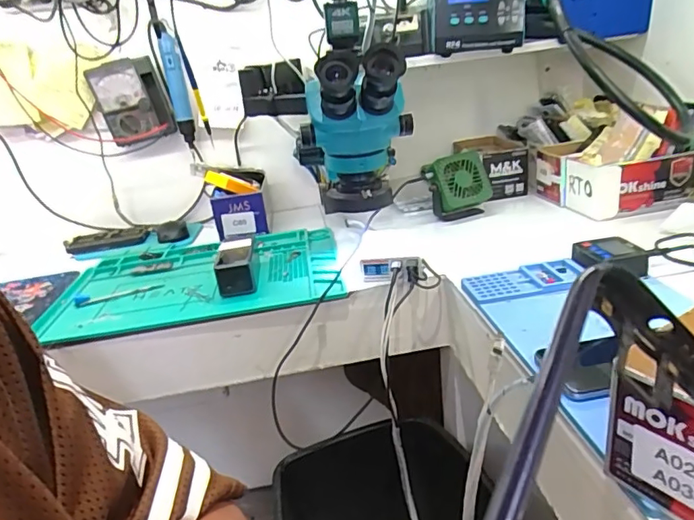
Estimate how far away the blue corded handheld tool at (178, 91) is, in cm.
95.4
